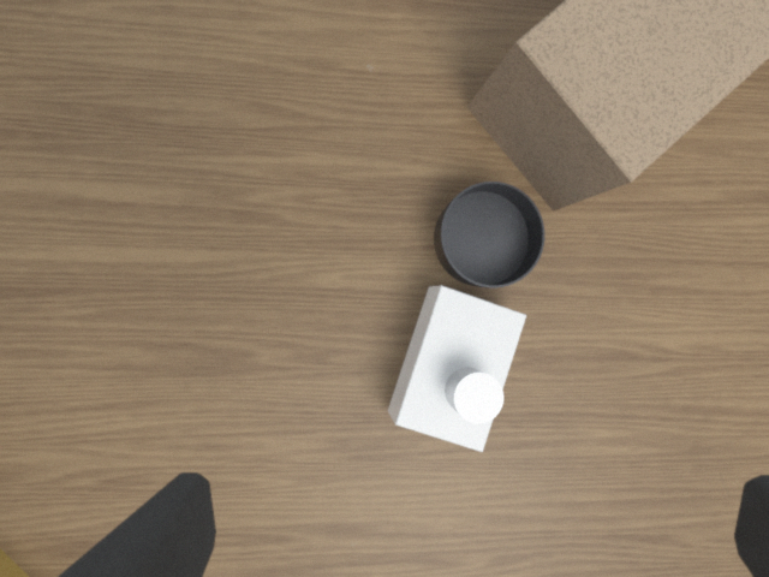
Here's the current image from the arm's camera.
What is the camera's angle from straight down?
~6 deg
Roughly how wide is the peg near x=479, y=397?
~0.021 m
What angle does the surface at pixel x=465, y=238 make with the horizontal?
~0 deg
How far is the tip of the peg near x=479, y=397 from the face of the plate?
~0.019 m
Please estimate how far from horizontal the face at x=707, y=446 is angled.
~0 deg
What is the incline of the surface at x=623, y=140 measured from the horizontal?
~0 deg
